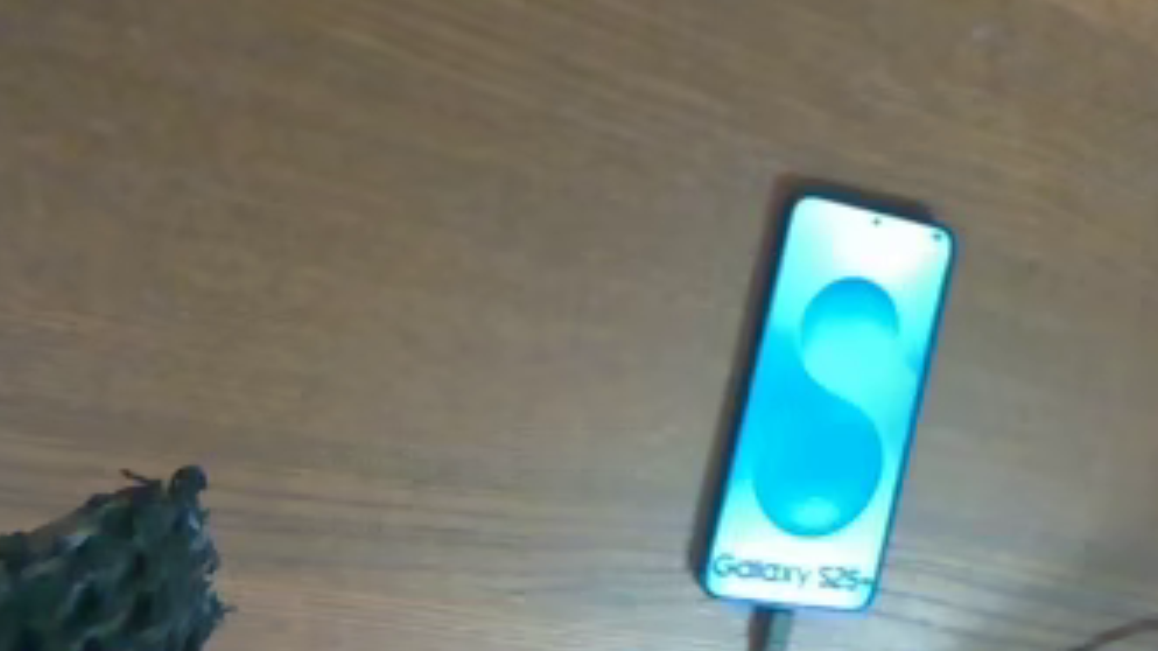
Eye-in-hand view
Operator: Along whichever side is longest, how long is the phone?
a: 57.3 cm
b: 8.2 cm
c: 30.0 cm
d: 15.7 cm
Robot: d
